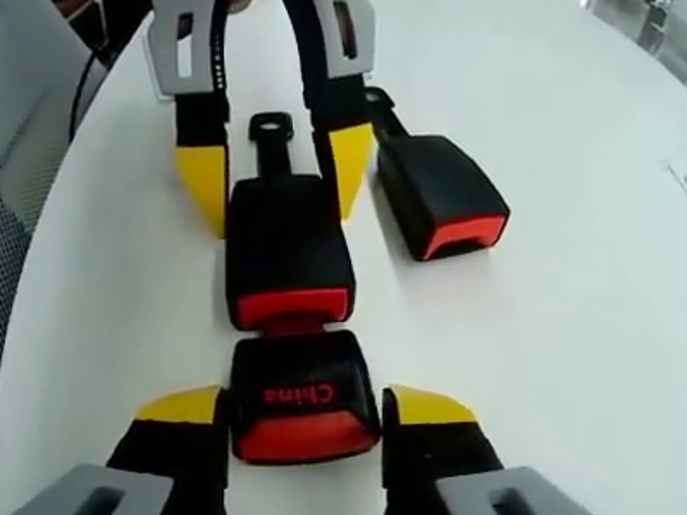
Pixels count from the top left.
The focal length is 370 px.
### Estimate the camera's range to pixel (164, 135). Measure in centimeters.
22.6 cm.

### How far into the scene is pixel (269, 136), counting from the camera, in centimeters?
21.3 cm.

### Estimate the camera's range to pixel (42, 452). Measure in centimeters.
10.3 cm.

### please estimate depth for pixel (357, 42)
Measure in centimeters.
14.2 cm.

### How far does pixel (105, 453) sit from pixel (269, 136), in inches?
7.7 in.

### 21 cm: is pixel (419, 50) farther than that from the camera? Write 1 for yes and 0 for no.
1

